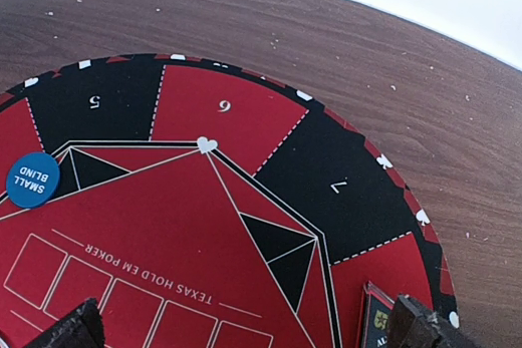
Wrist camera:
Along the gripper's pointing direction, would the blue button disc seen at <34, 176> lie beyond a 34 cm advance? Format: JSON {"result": false}
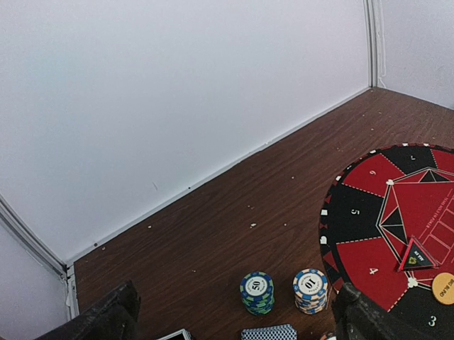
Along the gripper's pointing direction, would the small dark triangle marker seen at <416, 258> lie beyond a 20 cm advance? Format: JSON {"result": false}
